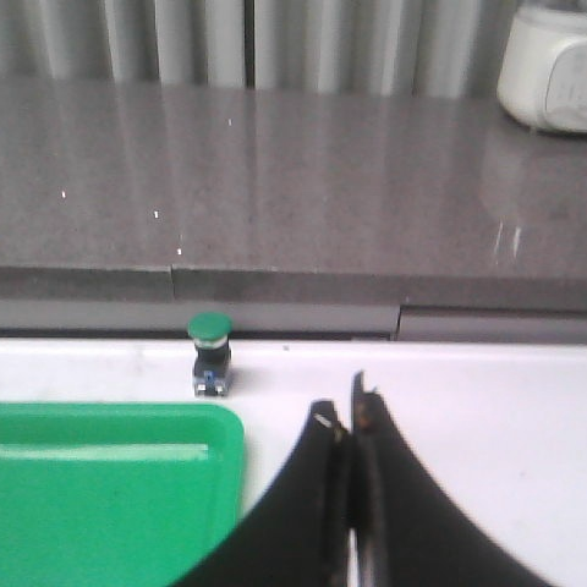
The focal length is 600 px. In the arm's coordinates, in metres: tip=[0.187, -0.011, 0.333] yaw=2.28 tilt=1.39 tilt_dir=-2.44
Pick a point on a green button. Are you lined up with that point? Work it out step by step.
Green button: pixel (209, 324)
Going straight down, the gripper lands: below the image
Error right in the image ≈ -0.114 m
Error up in the image ≈ 0.349 m
Image right, in the arm's axes = (cos(yaw), sin(yaw)) = (cos(2.28), sin(2.28)) = (-0.651, 0.759)
Image up, in the arm's axes = (-sin(yaw), cos(yaw)) = (-0.759, -0.651)
Move = error right × image right + error up × image up = -0.114 × (-0.651, 0.759) + 0.349 × (-0.759, -0.651) = (-0.191, -0.314) m
Target = tip + move = (0.187, -0.011) + (-0.191, -0.314) = (-0.004, -0.325) m
Length of the move = √((-0.191)² + (-0.314)²) = 0.368 m
Lined up (within 0.02 m)? 0.368 ≥ 0.02, so no
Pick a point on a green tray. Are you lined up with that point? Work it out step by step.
Green tray: pixel (73, 494)
Going straight down, the gripper lands: below the image
Error right in the image ≈ -0.201 m
Error up in the image ≈ 0.229 m
Image right, in the arm's axes = (cos(yaw), sin(yaw)) = (cos(2.28), sin(2.28)) = (-0.651, 0.759)
Image up, in the arm's axes = (-sin(yaw), cos(yaw)) = (-0.759, -0.651)
Move = error right × image right + error up × image up = -0.201 × (-0.651, 0.759) + 0.229 × (-0.759, -0.651) = (-0.043, -0.302) m
Target = tip + move = (0.187, -0.011) + (-0.043, -0.302) = (0.144, -0.313) m
Length of the move = √((-0.043)² + (-0.302)²) = 0.305 m
Lined up (within 0.02 m)? 0.305 ≥ 0.02, so no
